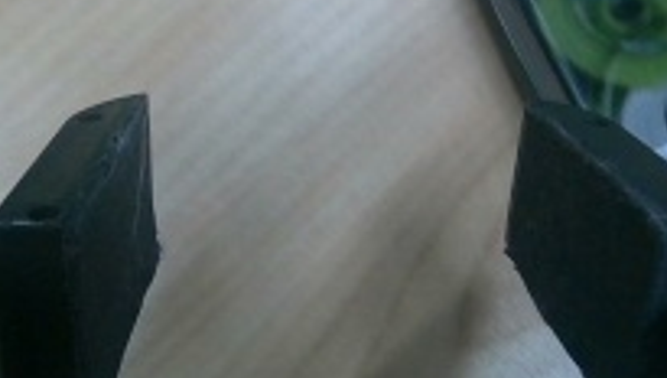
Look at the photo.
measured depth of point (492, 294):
11.8 centimetres.
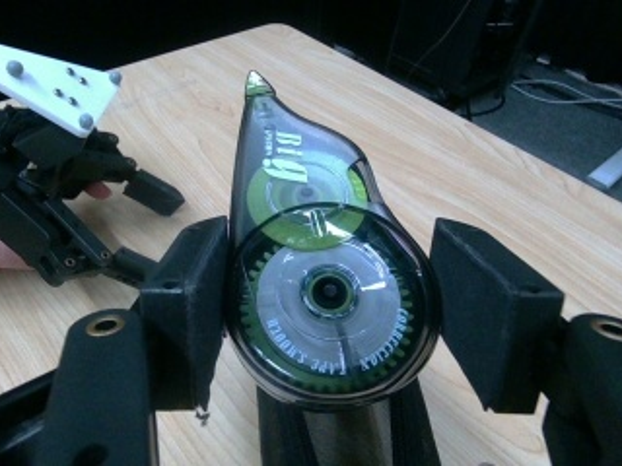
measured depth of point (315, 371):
8.4 centimetres.
